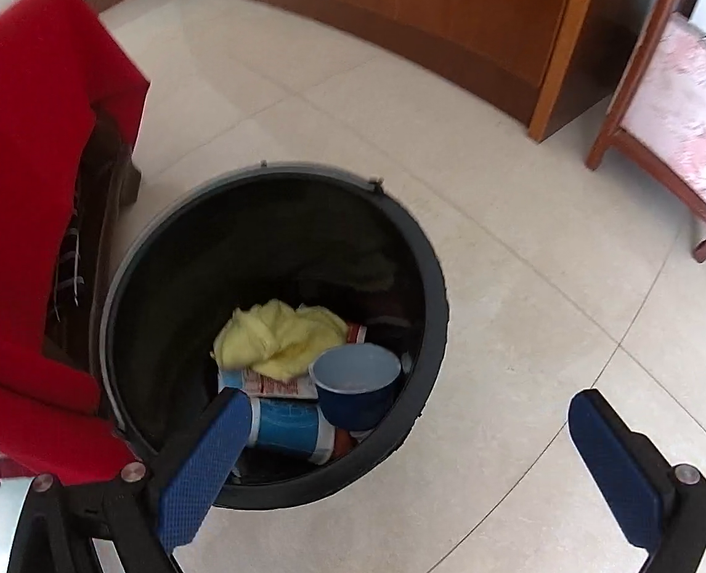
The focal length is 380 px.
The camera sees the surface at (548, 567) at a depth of thirty-one centimetres.
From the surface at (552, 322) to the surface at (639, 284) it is nineteen centimetres.
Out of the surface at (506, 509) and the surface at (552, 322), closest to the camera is the surface at (506, 509).
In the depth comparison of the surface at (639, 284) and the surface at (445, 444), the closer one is the surface at (445, 444).
